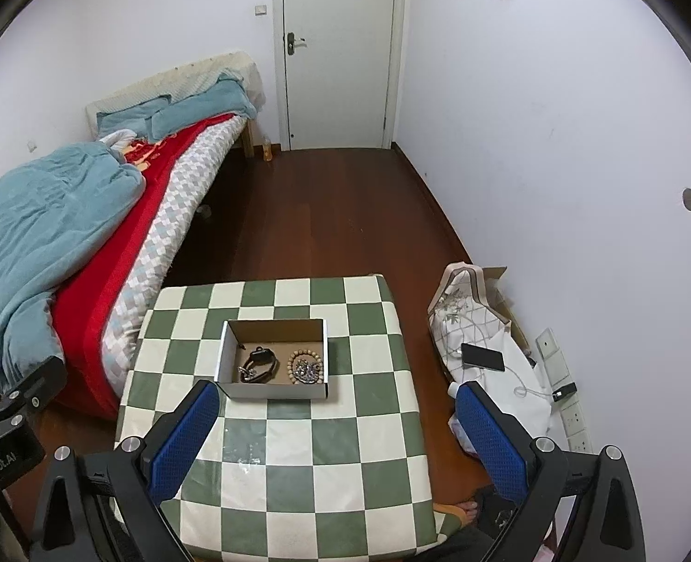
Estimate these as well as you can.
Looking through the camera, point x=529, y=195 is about 80.9 cm away.
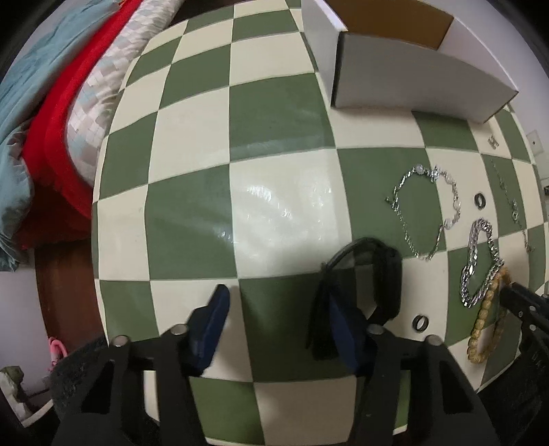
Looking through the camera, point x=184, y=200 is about 14.5 cm away.
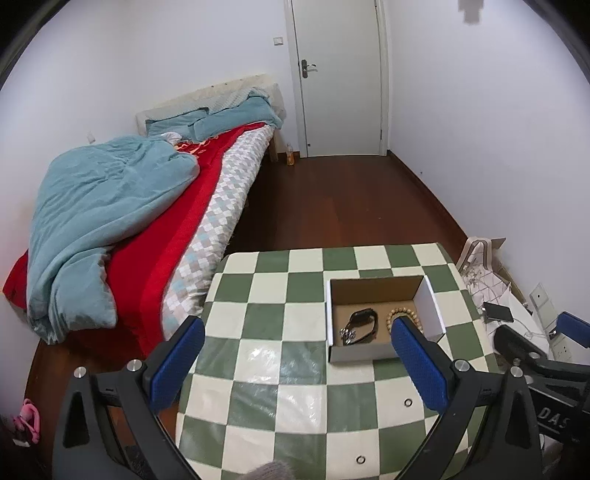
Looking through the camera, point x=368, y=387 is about 29.5 cm away.
